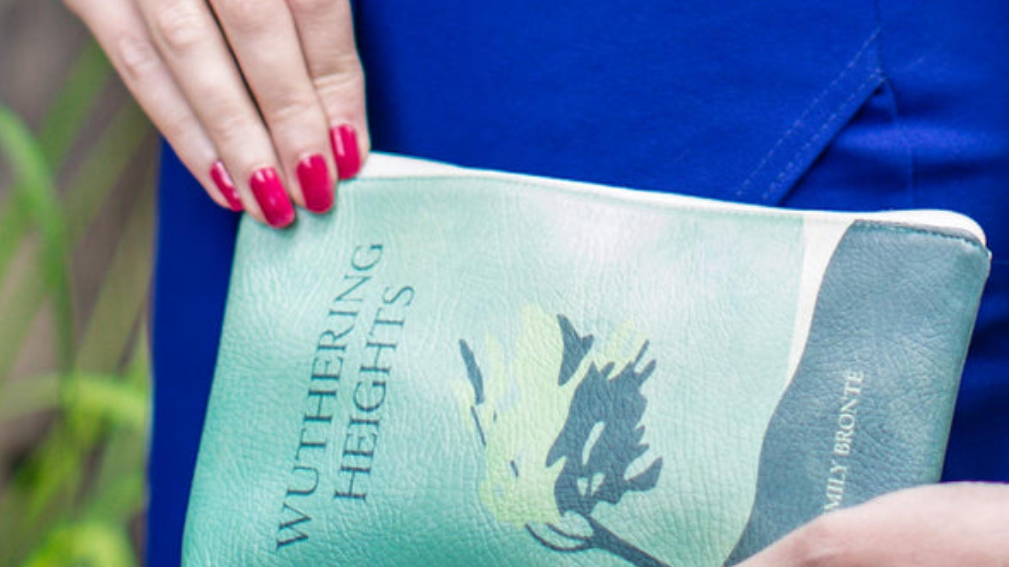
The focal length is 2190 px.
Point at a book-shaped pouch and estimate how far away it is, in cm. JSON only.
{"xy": [555, 408], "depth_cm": 55.4}
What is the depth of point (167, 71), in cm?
63.3
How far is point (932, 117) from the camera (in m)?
0.60
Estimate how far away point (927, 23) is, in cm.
60.7
